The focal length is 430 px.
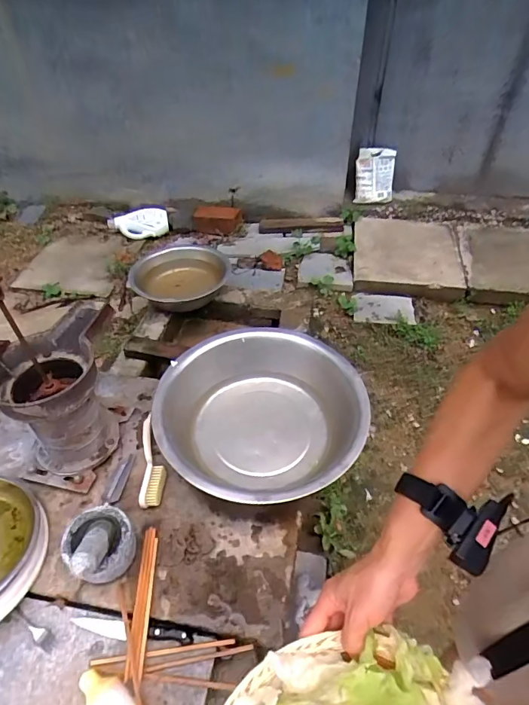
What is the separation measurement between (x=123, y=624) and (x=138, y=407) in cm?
45.9

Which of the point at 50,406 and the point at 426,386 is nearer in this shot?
the point at 50,406

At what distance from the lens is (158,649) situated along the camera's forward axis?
722mm

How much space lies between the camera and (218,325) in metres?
1.91

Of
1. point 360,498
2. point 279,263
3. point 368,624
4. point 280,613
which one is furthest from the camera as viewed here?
point 279,263

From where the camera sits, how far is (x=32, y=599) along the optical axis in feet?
2.55

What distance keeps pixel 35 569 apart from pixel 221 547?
1.061ft

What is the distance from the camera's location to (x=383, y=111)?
90.30 inches

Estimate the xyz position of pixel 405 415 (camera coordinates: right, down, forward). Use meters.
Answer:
(0.545, 0.243, 1.674)

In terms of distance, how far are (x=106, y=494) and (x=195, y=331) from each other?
105.2cm

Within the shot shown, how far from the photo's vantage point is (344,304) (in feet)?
6.79

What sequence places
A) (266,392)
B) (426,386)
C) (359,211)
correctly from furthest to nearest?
1. (359,211)
2. (426,386)
3. (266,392)

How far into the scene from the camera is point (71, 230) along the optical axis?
250.8cm

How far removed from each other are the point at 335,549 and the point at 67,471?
0.78m

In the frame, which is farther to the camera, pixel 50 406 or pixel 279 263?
pixel 279 263

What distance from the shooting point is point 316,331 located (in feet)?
6.34

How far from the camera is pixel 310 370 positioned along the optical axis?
3.454 feet

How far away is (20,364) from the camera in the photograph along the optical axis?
0.84 metres

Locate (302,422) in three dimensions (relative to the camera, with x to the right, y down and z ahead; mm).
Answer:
(89, 163, 1013)

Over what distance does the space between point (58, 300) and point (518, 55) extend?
247.5 centimetres

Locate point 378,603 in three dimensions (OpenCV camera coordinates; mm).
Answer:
(109, 240, 414)

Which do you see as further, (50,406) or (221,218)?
(221,218)

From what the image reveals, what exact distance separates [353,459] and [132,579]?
0.46 m
